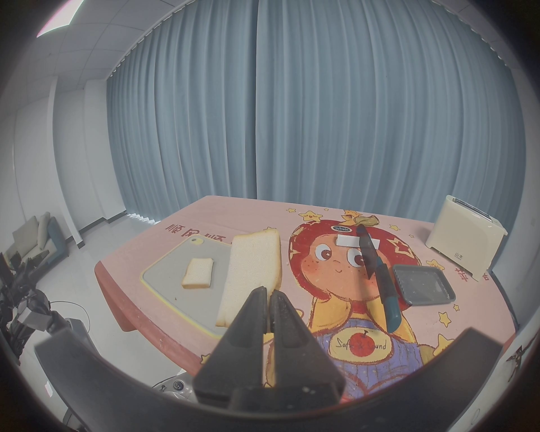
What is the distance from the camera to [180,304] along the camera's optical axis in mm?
203

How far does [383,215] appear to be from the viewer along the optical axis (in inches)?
19.35

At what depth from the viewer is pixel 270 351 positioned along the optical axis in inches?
5.94

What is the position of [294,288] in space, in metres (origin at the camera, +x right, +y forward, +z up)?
(0.044, 0.246, -0.131)

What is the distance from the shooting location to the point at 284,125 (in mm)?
893

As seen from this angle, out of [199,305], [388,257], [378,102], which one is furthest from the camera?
[378,102]

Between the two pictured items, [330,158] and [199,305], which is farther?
[330,158]

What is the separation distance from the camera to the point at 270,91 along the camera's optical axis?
0.821 meters

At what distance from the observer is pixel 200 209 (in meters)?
0.560

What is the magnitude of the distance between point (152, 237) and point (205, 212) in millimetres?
218

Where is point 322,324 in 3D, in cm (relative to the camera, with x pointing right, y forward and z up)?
(7.9, 18.1, -16.2)

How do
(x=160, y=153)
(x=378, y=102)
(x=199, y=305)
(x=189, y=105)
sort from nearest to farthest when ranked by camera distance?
(x=199, y=305), (x=378, y=102), (x=189, y=105), (x=160, y=153)

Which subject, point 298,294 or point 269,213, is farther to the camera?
point 269,213

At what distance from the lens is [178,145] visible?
4.064 ft

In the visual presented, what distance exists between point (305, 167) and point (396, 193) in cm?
69.8

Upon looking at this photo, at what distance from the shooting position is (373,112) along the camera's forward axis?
674mm

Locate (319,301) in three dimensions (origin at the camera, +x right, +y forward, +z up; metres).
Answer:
(0.084, 0.219, -0.143)

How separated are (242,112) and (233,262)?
3.699ft

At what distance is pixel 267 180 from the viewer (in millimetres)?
1103

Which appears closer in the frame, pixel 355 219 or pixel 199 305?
pixel 199 305

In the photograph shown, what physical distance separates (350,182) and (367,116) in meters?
0.453

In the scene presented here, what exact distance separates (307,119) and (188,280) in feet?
3.529

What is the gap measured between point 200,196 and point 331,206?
1238mm
